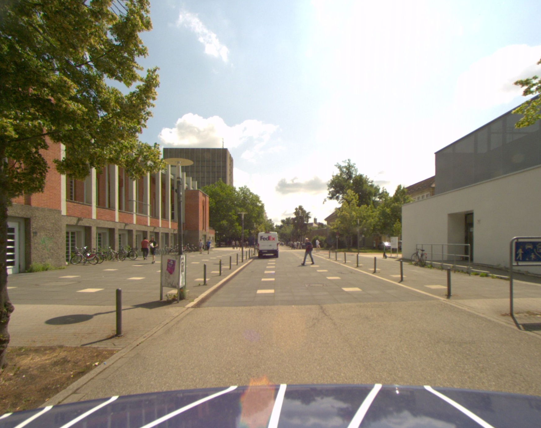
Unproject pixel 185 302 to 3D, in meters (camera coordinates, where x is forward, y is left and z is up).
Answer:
(7.88, 2.39, -2.54)

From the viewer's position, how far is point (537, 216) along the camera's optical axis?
10.7 m

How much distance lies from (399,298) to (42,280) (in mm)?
13609

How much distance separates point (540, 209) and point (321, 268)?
10.5 metres

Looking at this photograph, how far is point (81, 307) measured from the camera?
7.34 m

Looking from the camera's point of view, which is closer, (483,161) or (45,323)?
(45,323)

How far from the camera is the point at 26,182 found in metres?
4.17

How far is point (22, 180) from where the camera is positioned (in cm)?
416

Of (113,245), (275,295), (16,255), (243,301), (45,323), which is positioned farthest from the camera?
(113,245)

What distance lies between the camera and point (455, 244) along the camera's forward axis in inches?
645

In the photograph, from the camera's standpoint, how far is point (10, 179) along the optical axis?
424cm

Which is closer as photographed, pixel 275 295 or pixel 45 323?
pixel 45 323

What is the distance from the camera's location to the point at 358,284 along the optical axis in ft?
34.4

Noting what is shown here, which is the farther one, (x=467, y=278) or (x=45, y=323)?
(x=467, y=278)

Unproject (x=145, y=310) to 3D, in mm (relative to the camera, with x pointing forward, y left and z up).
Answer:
(7085, 3178, -2464)

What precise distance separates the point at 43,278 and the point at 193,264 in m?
8.97

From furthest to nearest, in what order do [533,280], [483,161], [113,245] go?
[113,245] → [483,161] → [533,280]

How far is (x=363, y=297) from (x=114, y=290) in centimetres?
835

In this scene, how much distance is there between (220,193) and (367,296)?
72941 mm

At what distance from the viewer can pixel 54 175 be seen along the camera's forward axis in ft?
15.6

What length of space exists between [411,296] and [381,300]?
3.92 ft

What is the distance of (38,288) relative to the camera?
33.1 feet

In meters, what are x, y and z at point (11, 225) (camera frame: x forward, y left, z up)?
(12.91, 11.30, -0.55)
